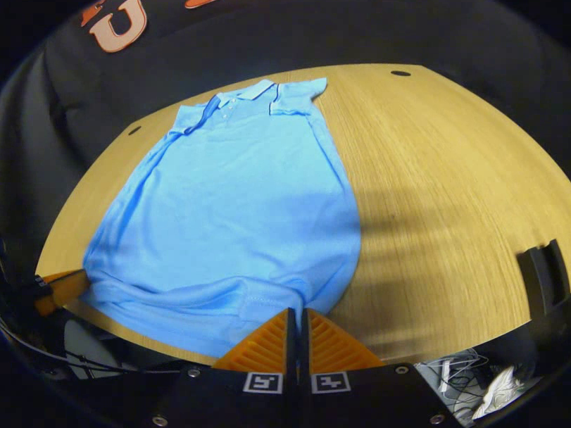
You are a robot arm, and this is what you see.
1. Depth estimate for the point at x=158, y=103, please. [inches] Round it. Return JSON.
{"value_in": 25}
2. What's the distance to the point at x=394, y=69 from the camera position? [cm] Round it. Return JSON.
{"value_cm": 45}
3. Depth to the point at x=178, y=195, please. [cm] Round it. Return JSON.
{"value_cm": 27}
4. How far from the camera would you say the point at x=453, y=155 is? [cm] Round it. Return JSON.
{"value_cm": 21}
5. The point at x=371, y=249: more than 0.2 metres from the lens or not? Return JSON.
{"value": false}
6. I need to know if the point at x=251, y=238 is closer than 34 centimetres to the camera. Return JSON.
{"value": true}
